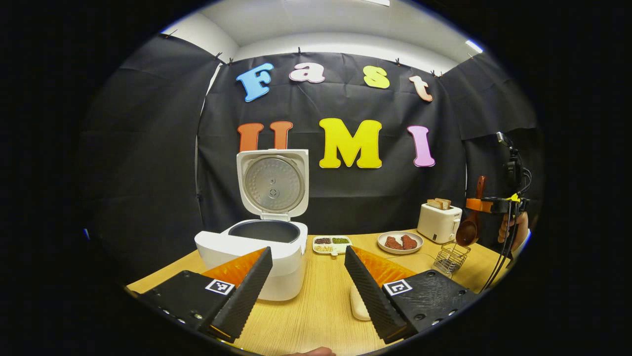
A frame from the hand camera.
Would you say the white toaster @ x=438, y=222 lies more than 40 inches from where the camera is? No
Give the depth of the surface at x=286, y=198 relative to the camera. Around 18.5 inches
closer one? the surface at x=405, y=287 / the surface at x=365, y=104 The surface at x=405, y=287
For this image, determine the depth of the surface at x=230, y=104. Around 31.0 inches
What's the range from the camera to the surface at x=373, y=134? Around 31.8 inches
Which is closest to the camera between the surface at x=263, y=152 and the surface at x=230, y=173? The surface at x=263, y=152
